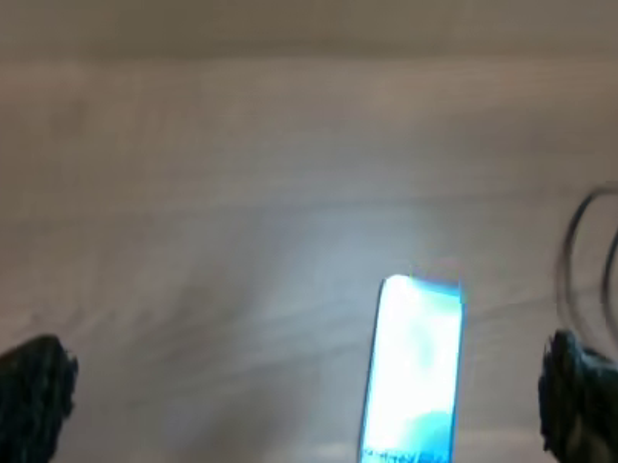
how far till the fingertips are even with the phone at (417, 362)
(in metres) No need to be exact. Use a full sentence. Measured along the approach axis, the fingertips are short of the phone at (417, 362) by 0.25 metres.
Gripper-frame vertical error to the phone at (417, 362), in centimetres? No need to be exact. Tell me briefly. The gripper should go 25 centimetres down.
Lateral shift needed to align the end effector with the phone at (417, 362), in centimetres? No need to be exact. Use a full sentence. The lateral offset of the phone at (417, 362) from the gripper fingertips is 9 centimetres right.
